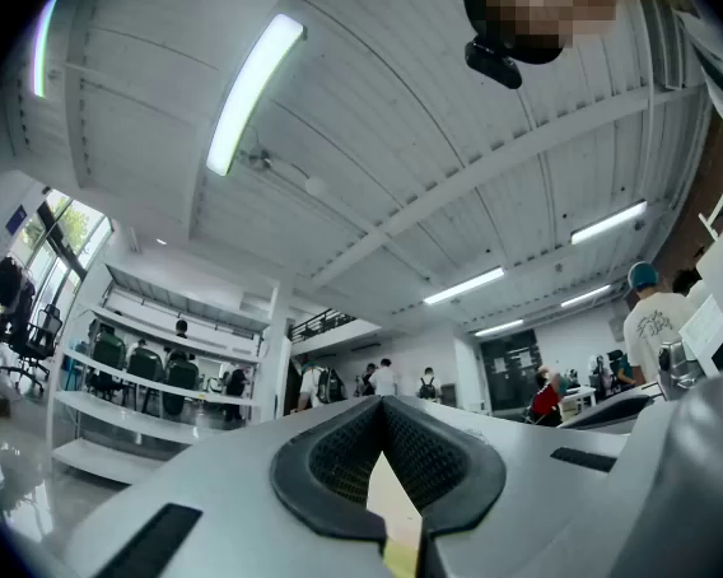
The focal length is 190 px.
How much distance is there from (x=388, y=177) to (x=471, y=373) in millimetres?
4814

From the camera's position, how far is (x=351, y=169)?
5.393 feet

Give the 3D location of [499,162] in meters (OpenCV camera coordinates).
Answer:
(1.150, -1.114, 1.263)

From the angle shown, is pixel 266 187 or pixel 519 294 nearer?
pixel 266 187

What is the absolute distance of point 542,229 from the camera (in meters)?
1.918

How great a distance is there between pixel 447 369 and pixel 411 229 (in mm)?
3393

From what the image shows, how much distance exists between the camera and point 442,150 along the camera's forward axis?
4.623 feet

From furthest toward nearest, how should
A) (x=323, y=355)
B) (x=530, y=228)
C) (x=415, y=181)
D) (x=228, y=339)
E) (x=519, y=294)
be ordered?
(x=323, y=355), (x=228, y=339), (x=519, y=294), (x=530, y=228), (x=415, y=181)

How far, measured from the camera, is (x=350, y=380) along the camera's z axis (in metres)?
5.523

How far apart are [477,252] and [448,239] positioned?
0.559m

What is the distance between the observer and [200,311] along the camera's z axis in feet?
6.081

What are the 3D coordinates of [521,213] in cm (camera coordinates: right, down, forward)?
(186.9, -93.9, 179.5)

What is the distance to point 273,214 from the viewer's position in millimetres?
2081

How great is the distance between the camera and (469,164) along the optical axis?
146.7 centimetres

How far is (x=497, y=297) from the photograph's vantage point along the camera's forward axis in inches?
137.57

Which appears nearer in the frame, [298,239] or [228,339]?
[298,239]

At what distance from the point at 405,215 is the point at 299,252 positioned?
151.9 cm

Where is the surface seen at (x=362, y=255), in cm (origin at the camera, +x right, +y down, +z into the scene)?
(0.6, -42.0, 238.3)

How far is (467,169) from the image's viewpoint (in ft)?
4.805

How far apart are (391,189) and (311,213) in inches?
35.72

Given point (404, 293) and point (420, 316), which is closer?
point (404, 293)

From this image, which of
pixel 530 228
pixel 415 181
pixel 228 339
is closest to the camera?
pixel 415 181

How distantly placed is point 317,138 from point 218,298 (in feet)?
17.129
